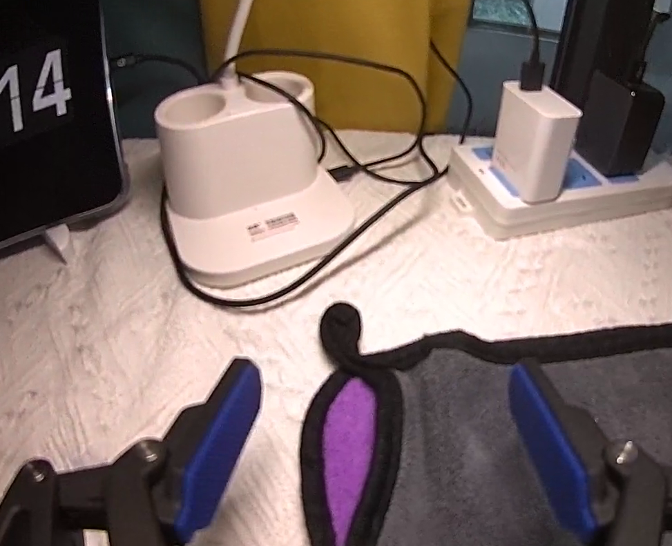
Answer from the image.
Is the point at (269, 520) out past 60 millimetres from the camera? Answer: yes
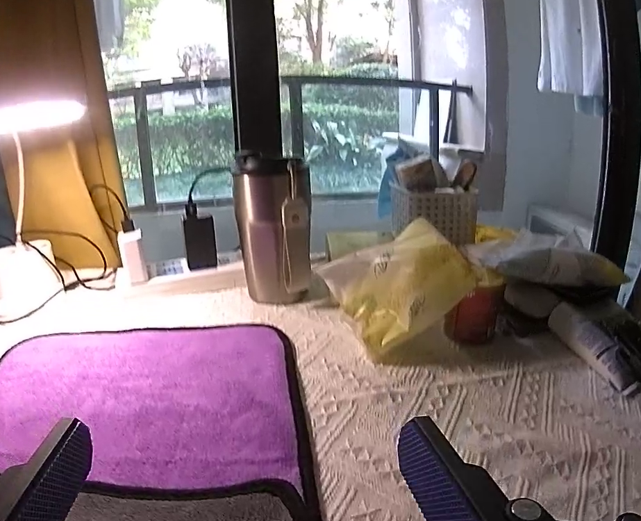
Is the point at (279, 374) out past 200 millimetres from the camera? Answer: yes
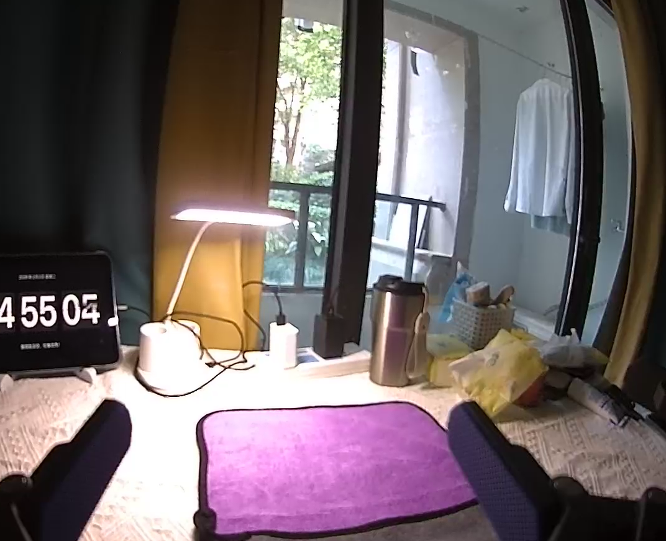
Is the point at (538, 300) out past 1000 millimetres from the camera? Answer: yes
